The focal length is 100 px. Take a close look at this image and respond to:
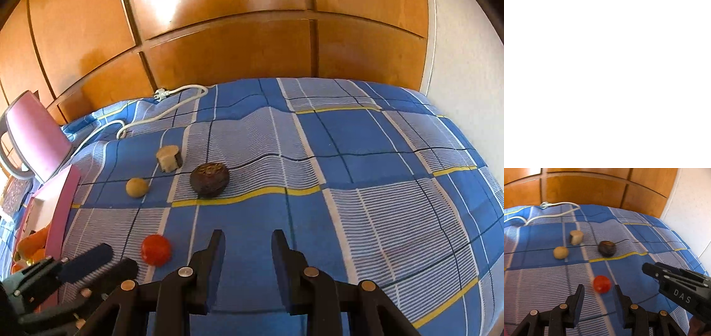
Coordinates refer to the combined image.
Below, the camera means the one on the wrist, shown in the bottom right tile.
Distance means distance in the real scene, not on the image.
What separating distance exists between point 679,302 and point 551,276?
0.184 meters

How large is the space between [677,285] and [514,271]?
247 mm

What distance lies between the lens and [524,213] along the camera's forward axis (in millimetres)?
273

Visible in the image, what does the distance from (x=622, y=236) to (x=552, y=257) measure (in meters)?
0.189

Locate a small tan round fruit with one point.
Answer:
(560,252)

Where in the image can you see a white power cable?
(552, 216)

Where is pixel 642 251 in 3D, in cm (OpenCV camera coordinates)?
(9.6, -0.3, 26.4)

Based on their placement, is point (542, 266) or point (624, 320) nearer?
point (624, 320)

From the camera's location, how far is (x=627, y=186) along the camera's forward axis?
1.418 ft

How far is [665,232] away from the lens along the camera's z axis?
1.447ft

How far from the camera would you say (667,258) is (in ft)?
0.919

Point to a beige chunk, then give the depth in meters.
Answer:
[575, 237], 0.212 meters

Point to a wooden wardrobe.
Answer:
(582, 180)

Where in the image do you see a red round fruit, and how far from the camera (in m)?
(601, 284), 0.144 m

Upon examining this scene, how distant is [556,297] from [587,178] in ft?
1.451

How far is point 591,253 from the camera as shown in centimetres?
21.5

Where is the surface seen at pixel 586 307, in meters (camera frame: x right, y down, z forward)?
(-0.029, 0.080, 0.128)

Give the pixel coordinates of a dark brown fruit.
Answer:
(607, 248)

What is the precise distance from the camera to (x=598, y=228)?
0.945 feet

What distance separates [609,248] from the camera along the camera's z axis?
0.694 feet

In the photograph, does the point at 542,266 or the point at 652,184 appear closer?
the point at 542,266

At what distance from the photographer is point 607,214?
0.365m

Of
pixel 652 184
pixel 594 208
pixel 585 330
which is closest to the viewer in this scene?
pixel 585 330
